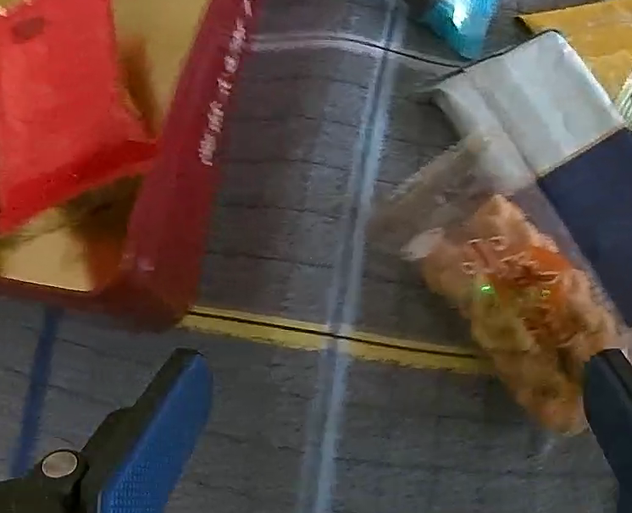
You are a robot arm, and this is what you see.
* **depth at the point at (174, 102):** 13.4 cm
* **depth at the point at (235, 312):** 16.7 cm
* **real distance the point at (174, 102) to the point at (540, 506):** 16.4 cm
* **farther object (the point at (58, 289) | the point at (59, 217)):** the point at (59, 217)
